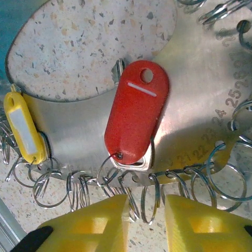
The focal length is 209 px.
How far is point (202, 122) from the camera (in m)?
0.087
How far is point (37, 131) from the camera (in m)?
0.135
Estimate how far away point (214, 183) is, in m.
0.093
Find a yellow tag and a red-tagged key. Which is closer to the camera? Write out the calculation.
Yellow tag: pixel (23, 127), depth ≈ 13.2 cm
Red-tagged key: pixel (136, 116), depth ≈ 9.2 cm
Comparison: 9.2 < 13.2
Answer: red-tagged key
